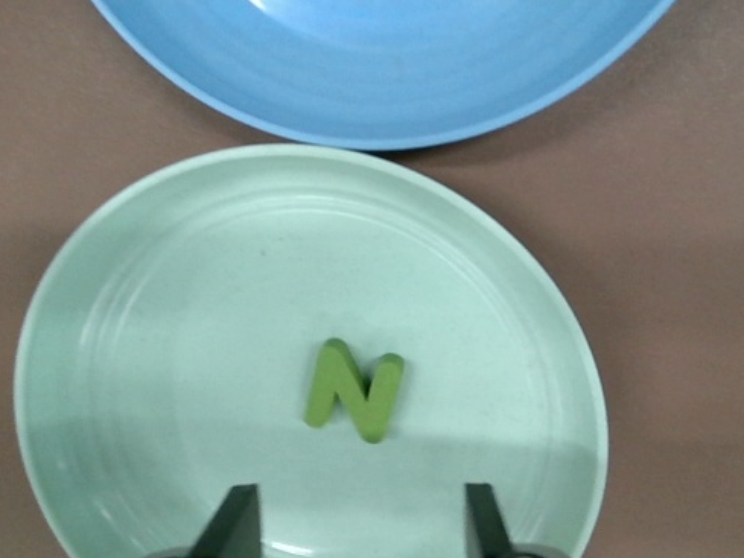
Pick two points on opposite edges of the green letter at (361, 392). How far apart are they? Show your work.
True size ≈ 2.8 cm
Endpoints: (313, 379), (394, 401)
Size in pixels = sqrt((394 - 313)^2 + (401 - 379)^2) = 84 px
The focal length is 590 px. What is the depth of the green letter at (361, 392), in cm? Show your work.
Distance from the camera = focal length * true size / size in pixels = 590 * 2.8 / 84 = 19.7 cm
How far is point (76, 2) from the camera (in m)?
0.192
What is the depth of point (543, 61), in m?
0.167
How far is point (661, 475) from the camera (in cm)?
21.2
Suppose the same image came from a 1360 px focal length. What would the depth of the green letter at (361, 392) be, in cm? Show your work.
Distance from the camera = focal length * true size / size in pixels = 1360 * 2.8 / 84 = 45.3 cm
